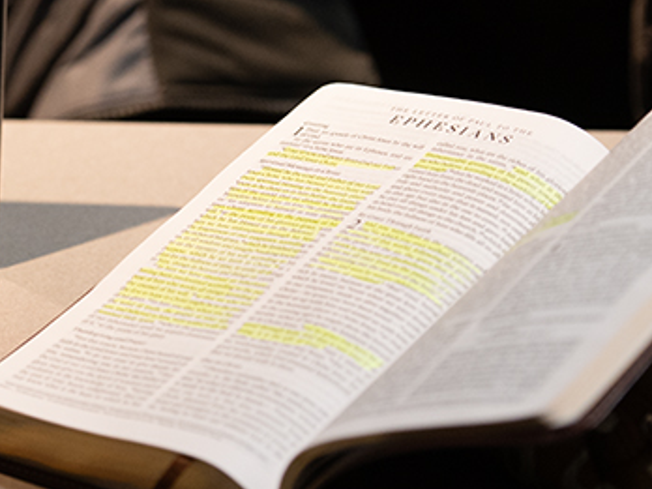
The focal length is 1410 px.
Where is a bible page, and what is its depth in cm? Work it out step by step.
Pixel: (296, 278)
Opposite edges: (60, 424), (555, 120)
Size in pixels = √((555 - 60)² + (424 - 120)²) = 581 px
Actual size ≈ 20.6 cm
Distance = focal length × actual size / size in pixels = 1410 × 20.6 / 581 = 50.0 cm
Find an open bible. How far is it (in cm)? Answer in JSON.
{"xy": [403, 291], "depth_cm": 47.9}
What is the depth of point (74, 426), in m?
0.450
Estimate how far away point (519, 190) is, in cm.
51.9
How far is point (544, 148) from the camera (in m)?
0.539
